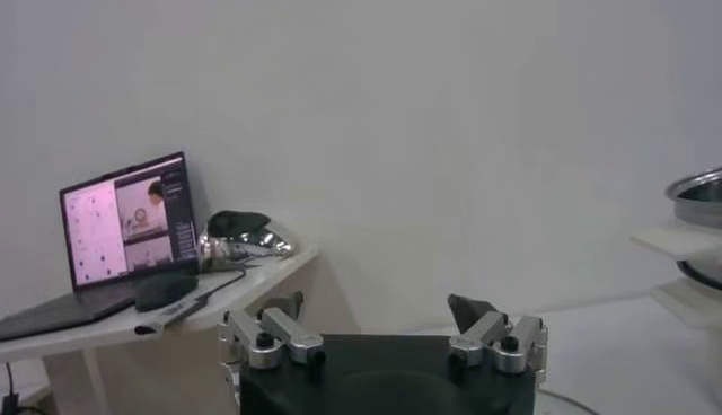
Estimate how far from the lens the surface at (464, 231) is.
A) 1160 mm
B) 686 mm
B)
For the surface at (143, 316) and the surface at (60, 231), which is farther from the camera?
A) the surface at (60, 231)
B) the surface at (143, 316)
A)
How much farther from the camera is the surface at (290, 44) than the surface at (588, 47)?
A) 141 mm
B) 70 mm
A)
Is the surface at (216, 293) more in the foreground than the surface at (71, 24)?
A) Yes
B) No
A)
What distance separates the surface at (290, 44) from the surface at (143, 316)?
A) 560 mm
B) 992 mm
A)
The surface at (588, 47) is how far from the surface at (216, 293)?
A) 333 mm
B) 482 mm
C) 698 mm
D) 230 mm
C)
